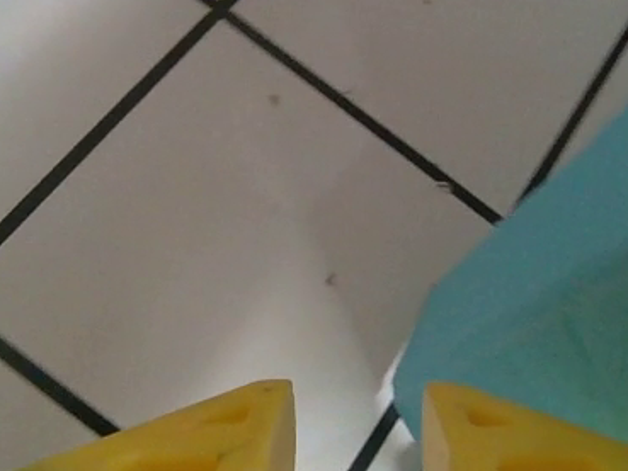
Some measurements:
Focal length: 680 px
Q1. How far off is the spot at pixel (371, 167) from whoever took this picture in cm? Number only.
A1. 18.1

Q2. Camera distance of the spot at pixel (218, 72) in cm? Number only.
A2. 17.9

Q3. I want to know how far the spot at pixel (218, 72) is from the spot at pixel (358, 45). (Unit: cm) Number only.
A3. 4.1

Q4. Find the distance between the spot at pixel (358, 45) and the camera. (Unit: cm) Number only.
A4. 18.8

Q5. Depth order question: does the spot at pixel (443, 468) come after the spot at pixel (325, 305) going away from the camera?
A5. nope

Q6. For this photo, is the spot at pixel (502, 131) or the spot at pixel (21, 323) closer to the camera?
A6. spot at pixel (21, 323)

